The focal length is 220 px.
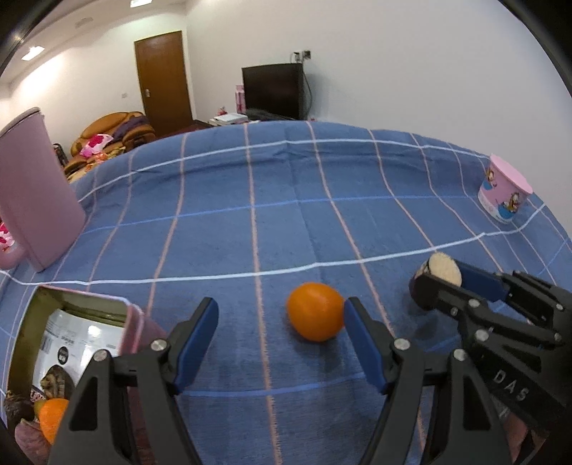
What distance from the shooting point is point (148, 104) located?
2.748m

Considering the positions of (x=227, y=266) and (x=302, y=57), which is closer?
(x=227, y=266)

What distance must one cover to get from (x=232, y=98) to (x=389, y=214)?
2728 mm

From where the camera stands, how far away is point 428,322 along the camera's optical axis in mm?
133

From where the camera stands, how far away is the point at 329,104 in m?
1.223

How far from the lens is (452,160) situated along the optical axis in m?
0.268

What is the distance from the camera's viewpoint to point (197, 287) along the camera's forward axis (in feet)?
0.542

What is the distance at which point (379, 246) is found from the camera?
192 mm

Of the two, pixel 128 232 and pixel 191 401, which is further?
pixel 128 232

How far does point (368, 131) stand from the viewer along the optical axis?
27.2 cm

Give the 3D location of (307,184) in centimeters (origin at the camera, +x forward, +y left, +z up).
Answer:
(25.8, -3.4, 7.3)

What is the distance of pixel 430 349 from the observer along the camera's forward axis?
0.386 feet

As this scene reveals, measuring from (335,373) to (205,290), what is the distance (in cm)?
11.4

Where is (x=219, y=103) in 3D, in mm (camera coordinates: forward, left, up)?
(2505, 841, 1970)

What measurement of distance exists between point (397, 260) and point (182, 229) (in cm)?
21.6

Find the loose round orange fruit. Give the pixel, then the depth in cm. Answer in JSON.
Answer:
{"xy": [314, 311], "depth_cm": 12.2}

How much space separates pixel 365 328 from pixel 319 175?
0.708ft

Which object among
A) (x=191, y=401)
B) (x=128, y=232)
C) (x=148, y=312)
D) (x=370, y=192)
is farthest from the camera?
(x=370, y=192)
